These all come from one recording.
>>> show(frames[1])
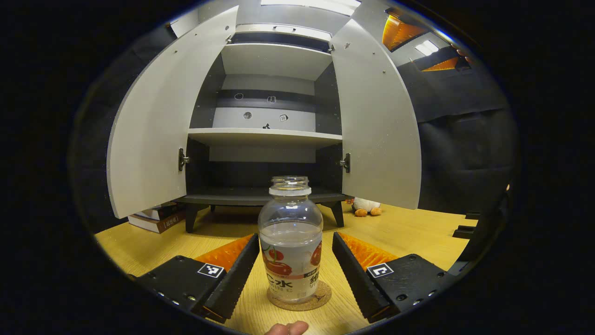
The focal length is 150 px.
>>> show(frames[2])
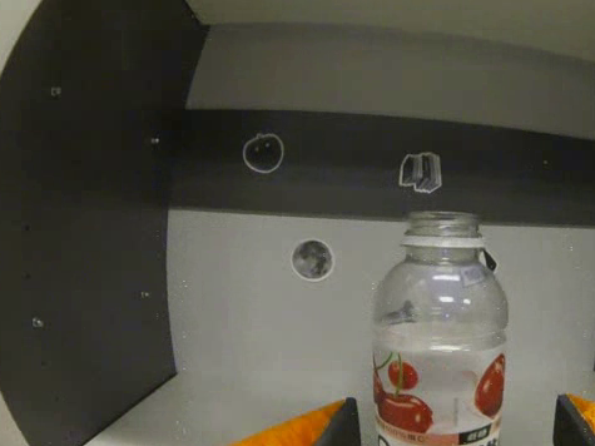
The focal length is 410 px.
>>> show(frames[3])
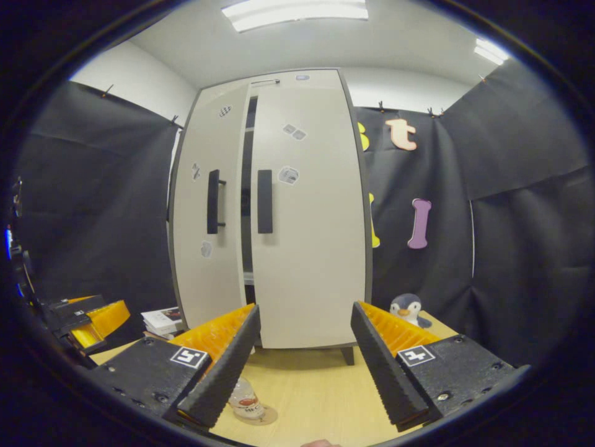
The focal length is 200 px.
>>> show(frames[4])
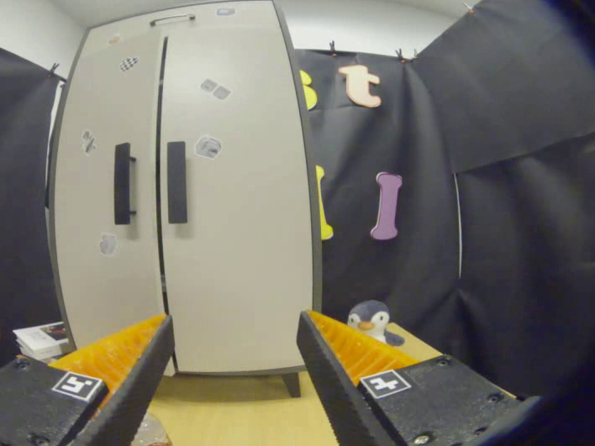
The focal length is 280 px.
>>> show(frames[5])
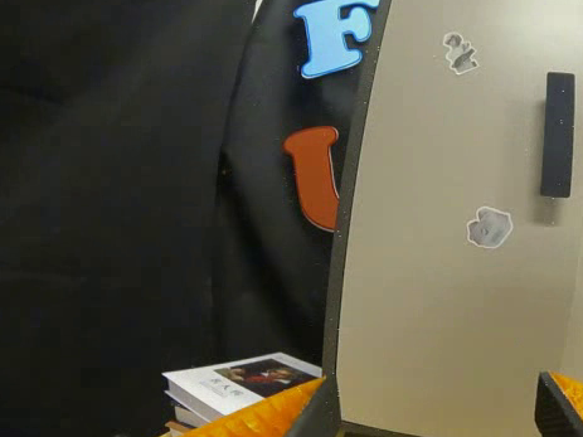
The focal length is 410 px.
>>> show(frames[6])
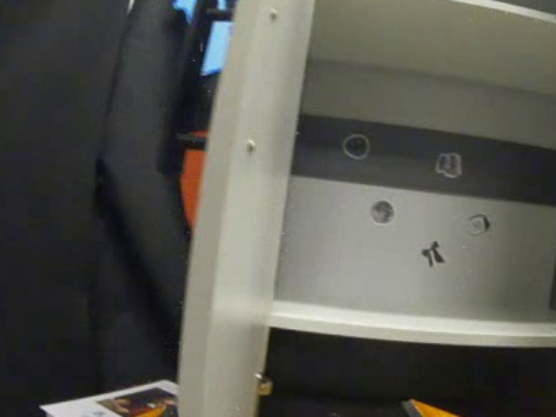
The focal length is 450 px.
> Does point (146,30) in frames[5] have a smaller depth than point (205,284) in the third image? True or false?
False
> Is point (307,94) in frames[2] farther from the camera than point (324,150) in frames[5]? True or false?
False
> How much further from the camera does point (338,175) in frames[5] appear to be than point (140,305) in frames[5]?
15.5 centimeters
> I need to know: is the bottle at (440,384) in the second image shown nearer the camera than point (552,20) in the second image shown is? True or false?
True
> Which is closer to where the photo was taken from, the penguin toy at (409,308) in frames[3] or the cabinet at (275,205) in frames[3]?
The cabinet
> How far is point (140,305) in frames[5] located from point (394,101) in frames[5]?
68.3 centimeters
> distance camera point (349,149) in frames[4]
99.6 centimeters
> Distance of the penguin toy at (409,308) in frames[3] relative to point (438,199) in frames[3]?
67.5 centimeters
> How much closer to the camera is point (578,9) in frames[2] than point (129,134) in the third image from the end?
14.4 centimeters
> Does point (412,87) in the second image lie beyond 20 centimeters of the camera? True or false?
True
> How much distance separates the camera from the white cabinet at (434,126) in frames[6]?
70.1 centimeters
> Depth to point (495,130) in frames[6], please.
68.6 centimeters
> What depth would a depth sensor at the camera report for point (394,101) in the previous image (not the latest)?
41.5 centimeters
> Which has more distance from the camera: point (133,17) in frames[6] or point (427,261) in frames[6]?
Point (133,17) in frames[6]
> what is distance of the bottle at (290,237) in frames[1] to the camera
10.8 centimeters
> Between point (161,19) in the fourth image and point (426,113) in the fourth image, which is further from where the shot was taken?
Point (426,113) in the fourth image
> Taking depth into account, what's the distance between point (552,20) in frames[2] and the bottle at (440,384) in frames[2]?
37.5 centimeters
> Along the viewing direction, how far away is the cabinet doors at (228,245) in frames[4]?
43.0 centimeters
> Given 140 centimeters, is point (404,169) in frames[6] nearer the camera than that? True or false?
True
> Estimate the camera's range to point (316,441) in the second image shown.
11.9 centimeters
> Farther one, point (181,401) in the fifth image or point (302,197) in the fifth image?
Point (302,197) in the fifth image
